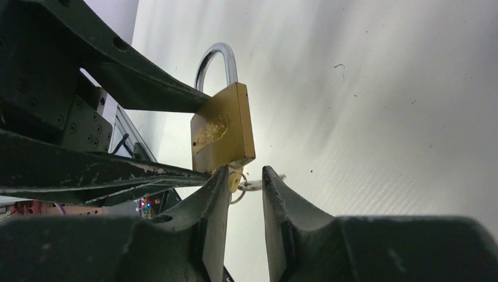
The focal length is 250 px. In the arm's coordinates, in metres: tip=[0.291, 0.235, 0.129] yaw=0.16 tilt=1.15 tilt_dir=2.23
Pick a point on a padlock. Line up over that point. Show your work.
Padlock: pixel (222, 144)
Where the gripper would land: (343, 163)
Error right in the picture ≈ -0.018 m
Error up in the picture ≈ 0.016 m
Picture right, in the arm's axes = (cos(yaw), sin(yaw)) = (cos(0.16), sin(0.16)) = (0.987, 0.159)
Picture up, in the arm's axes = (-sin(yaw), cos(yaw)) = (-0.159, 0.987)
Move = error right × picture right + error up × picture up = -0.018 × (0.987, 0.159) + 0.016 × (-0.159, 0.987) = (-0.020, 0.013) m
New position = tip + move = (0.291, 0.235) + (-0.020, 0.013) = (0.271, 0.248) m
Distance to move = √((-0.020)² + 0.013²) = 0.024 m
Lined up before the move (within 0.02 m)? 0.024 ≥ 0.02, so no
